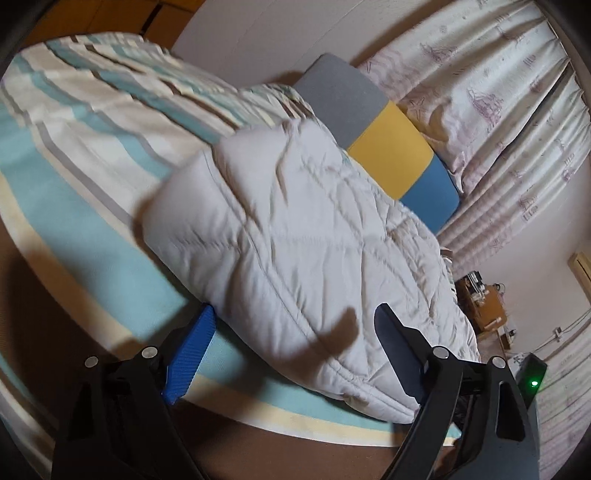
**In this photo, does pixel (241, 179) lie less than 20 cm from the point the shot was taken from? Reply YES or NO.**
YES

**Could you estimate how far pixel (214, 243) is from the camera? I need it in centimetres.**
Roughly 11.2 cm from the viewpoint.

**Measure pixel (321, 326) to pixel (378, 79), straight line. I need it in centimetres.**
They're about 129.2 cm apart.

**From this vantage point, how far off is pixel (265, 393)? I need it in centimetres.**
The depth is 11.9 cm.

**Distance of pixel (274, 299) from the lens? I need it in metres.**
I'd say 0.110 m.

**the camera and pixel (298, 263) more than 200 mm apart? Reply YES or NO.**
NO

